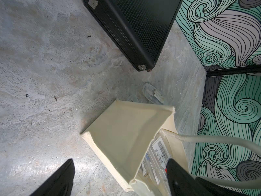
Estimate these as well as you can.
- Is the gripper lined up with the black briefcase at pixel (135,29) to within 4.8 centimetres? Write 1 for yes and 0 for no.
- 0
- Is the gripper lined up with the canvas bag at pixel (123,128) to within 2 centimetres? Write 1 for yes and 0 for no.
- 0
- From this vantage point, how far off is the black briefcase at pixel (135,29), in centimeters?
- approx. 24.4 centimetres
